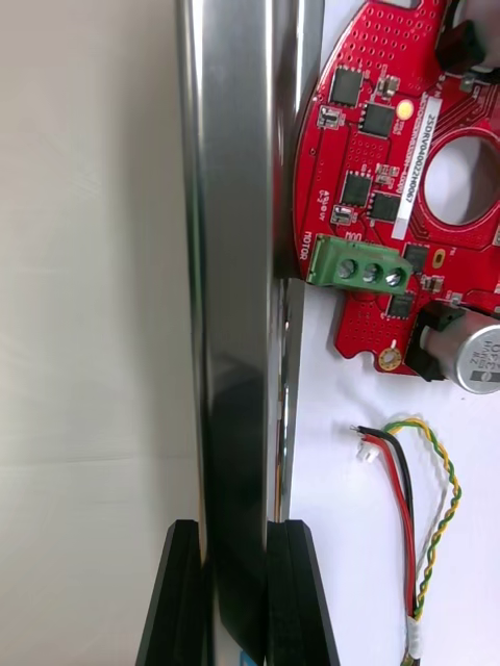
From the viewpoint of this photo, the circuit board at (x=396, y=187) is 113 mm away.
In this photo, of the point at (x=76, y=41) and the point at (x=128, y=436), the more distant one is the point at (x=128, y=436).
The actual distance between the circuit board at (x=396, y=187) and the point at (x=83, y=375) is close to 107 mm.
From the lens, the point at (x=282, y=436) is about 142 mm away.
